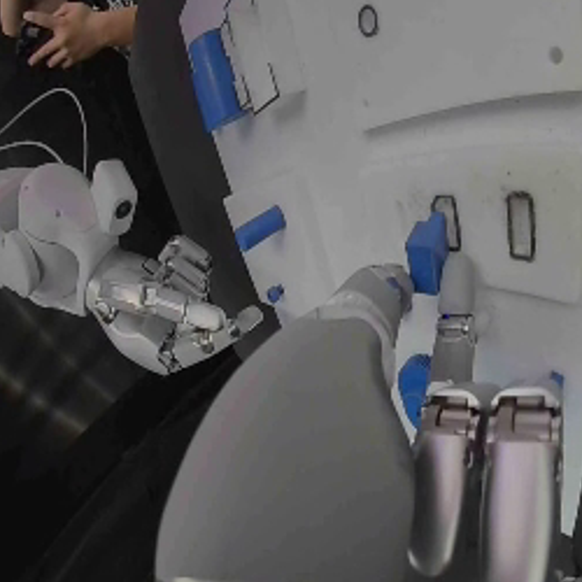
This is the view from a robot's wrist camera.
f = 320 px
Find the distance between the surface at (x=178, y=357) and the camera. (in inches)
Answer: 11.8 in
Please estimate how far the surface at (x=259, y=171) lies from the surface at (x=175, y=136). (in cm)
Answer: 28.9 cm
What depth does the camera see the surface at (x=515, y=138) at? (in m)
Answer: 0.096 m
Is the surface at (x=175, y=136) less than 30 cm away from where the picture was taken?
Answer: no
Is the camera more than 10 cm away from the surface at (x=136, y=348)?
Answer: yes
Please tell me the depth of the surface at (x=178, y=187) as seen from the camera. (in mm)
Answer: 600 mm
